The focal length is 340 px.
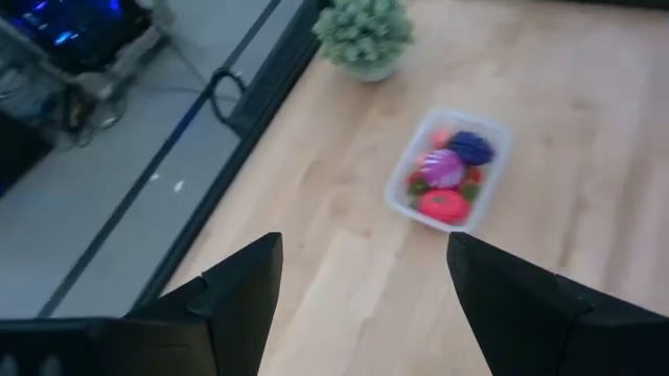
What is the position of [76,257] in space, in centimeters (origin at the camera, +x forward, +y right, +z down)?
(163.0, -126.9, 32.5)

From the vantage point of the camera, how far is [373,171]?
0.53 metres

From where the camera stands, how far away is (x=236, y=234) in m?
0.53

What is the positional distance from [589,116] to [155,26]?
230.7 centimetres

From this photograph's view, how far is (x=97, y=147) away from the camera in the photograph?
1928mm

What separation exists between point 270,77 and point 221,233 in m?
0.63

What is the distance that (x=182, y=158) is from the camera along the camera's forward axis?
1.75m

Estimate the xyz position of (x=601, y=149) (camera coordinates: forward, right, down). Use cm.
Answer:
(46.7, 36.8, -5.7)

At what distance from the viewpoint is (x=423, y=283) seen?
44.0 cm

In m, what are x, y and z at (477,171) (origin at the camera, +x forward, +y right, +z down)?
(0.476, 0.197, -0.027)

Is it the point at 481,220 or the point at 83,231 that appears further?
the point at 83,231

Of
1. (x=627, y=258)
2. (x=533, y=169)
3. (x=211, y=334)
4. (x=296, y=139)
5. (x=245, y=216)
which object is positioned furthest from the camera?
(x=296, y=139)

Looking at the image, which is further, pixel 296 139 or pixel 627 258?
pixel 296 139

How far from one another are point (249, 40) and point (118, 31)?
28.42 inches

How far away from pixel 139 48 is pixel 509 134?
2.18 metres

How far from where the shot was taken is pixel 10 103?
2003 mm

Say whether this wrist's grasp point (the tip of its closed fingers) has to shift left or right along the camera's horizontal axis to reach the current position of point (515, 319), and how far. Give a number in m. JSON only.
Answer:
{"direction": "right", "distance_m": 0.029}

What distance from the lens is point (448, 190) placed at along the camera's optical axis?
44.9 cm

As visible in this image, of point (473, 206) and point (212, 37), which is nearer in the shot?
point (473, 206)

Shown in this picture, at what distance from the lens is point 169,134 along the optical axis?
184.3cm

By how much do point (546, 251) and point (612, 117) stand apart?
23.3 centimetres

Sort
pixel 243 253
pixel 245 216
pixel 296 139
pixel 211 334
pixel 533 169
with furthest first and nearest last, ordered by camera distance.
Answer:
1. pixel 296 139
2. pixel 245 216
3. pixel 533 169
4. pixel 243 253
5. pixel 211 334

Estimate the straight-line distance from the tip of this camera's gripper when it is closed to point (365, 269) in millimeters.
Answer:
366

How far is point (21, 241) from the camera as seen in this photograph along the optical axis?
1.75 m

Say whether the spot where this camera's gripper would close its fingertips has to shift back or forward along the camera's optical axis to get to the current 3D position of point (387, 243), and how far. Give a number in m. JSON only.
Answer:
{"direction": "forward", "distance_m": 0.364}

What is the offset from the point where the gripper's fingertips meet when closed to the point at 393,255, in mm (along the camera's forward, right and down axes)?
(355, 67, 69)

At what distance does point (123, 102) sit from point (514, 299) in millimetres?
2442
